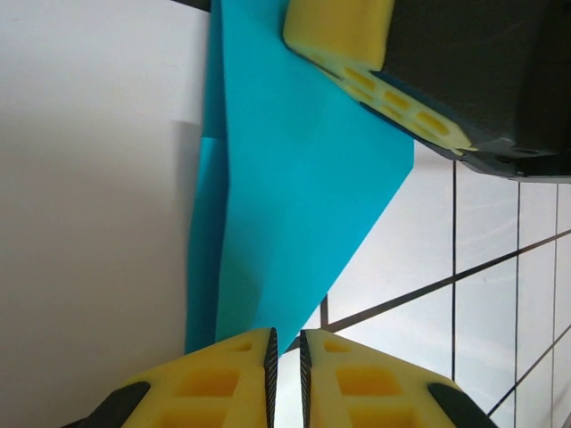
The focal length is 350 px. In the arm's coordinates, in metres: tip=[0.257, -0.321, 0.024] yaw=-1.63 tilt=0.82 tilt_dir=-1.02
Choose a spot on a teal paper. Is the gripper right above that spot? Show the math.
Teal paper: at (318, 167)
Where the gripper would land: (256, 330)
Offset right in the image ≈ 0.024 m
Offset up in the image ≈ 0.051 m
Image right, in the arm's axes = (cos(yaw), sin(yaw)) = (cos(-1.63), sin(-1.63)) = (-0.059, -0.998)
Image up, in the arm's axes = (-sin(yaw), cos(yaw)) = (0.998, -0.059)
Move = offset right × image right + offset up × image up = 0.024 × (-0.059, -0.998) + 0.051 × (0.998, -0.059) = (0.049, -0.027) m
Goal = tip + move = (0.257, -0.321) + (0.049, -0.027) = (0.306, -0.348) m
Distance to move = √(0.049² + (-0.027)²) = 0.056 m
Lined up (within 0.02 m)? 0.056 ≥ 0.02, so no
